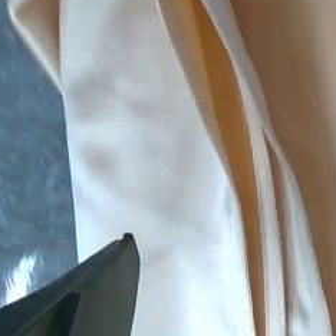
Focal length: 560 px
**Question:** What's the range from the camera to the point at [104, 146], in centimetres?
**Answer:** about 18.6 cm

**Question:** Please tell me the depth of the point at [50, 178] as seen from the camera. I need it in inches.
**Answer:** about 8.8 in

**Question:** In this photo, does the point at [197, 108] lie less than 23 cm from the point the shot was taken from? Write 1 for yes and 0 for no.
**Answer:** 1

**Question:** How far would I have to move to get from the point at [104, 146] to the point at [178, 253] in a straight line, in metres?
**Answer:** about 0.042 m

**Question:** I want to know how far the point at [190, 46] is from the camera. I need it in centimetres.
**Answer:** about 15.9 cm

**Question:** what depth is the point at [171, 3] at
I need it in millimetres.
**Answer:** about 154 mm

